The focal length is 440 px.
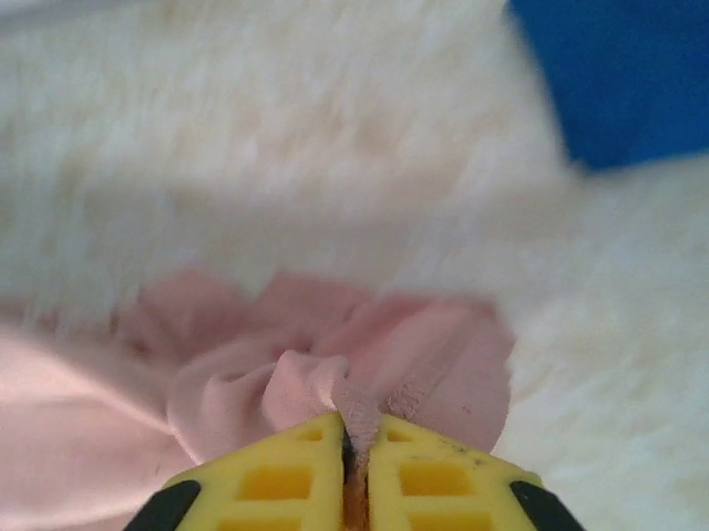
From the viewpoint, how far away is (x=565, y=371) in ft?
0.793

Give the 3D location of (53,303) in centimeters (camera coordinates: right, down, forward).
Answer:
(-24.5, 2.7, 35.1)

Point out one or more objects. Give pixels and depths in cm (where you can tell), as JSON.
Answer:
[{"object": "pink t-shirt", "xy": [366, 354]}, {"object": "blue t-shirt", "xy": [620, 77], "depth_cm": 25.6}]

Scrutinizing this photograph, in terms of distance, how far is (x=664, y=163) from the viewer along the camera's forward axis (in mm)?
264

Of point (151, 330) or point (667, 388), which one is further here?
point (151, 330)

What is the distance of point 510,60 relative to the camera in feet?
1.036

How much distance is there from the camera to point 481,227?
0.281 metres

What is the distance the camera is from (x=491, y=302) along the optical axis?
0.866ft

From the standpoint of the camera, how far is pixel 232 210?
0.335m

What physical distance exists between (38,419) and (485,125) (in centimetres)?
34.8

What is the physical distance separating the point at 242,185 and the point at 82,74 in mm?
251

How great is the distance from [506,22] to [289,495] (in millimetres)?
363

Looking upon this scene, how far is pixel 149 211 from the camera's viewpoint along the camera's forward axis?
1.169 ft

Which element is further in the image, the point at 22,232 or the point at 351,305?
the point at 22,232

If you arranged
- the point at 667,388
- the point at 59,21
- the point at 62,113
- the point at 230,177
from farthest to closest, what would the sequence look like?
1. the point at 59,21
2. the point at 62,113
3. the point at 230,177
4. the point at 667,388

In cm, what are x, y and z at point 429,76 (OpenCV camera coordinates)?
(5.7, -14.7, 32.9)

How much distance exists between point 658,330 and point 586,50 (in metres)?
0.174

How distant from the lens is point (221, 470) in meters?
0.067
